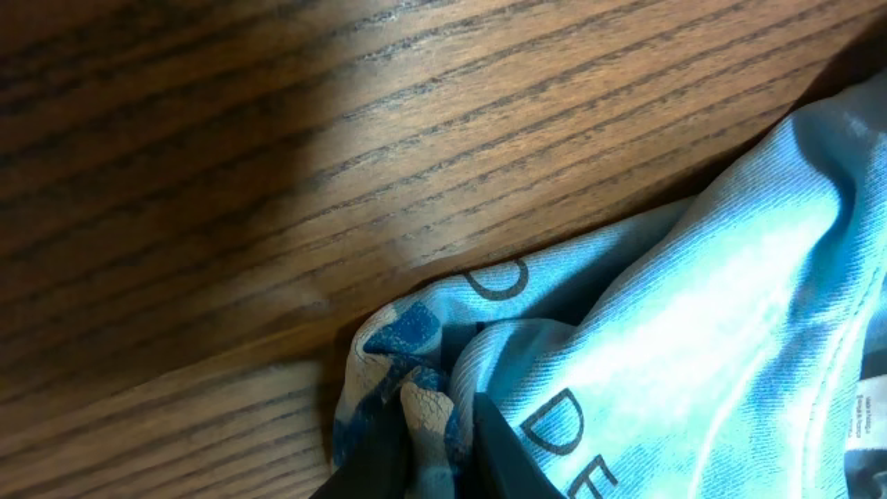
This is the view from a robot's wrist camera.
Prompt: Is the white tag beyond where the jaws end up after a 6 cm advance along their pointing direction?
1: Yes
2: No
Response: 2: No

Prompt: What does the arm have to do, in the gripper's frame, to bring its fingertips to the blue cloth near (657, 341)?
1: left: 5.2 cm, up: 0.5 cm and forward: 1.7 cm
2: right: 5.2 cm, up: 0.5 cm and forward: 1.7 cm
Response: 2: right: 5.2 cm, up: 0.5 cm and forward: 1.7 cm

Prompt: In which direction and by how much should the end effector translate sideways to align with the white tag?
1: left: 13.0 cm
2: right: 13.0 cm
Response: 2: right: 13.0 cm

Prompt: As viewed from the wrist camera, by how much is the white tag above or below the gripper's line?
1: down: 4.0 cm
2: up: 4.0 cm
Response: 1: down: 4.0 cm

